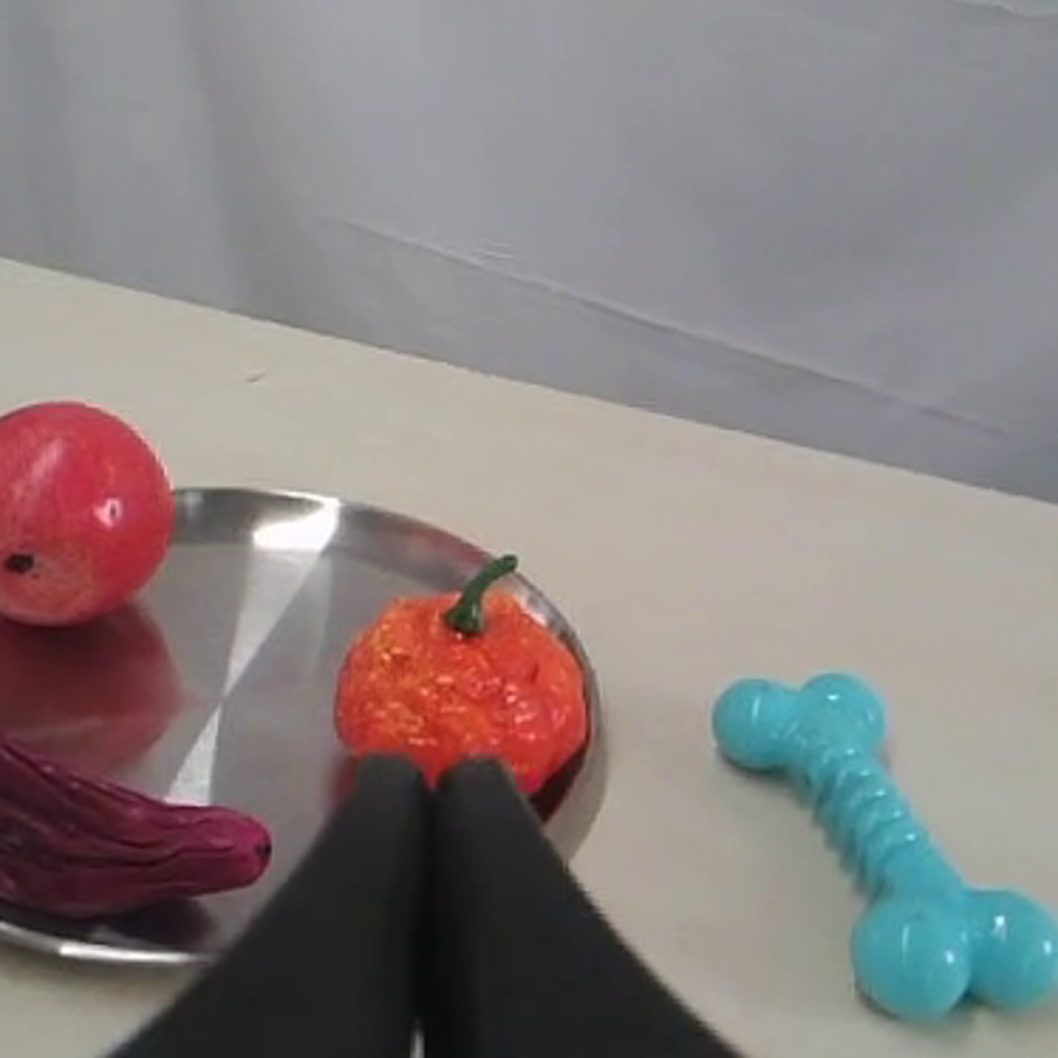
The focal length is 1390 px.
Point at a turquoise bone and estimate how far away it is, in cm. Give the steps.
Position in the image: (886, 841)
Opposite edges: (740, 682), (1001, 1009)
Span in the image = sqrt((1001 - 740)^2 + (1009 - 682)^2) = 418 px
Real span: about 12.8 cm
Depth = focal length * real span / span in the image = 1390 * 12.8 / 418 = 42.6 cm
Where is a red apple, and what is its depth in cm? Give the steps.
Position in the image: (57, 510)
Opposite edges: (57, 403), (57, 623)
Span in the image = 623 - 403 = 220 px
Real span: about 8.0 cm
Depth = focal length * real span / span in the image = 1390 * 8.0 / 220 = 50.5 cm
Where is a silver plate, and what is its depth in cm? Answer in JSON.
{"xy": [241, 637], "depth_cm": 52.4}
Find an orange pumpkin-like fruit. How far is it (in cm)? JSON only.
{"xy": [462, 686], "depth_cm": 43.0}
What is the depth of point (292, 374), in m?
0.748
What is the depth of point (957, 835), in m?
0.460
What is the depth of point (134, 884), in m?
0.387
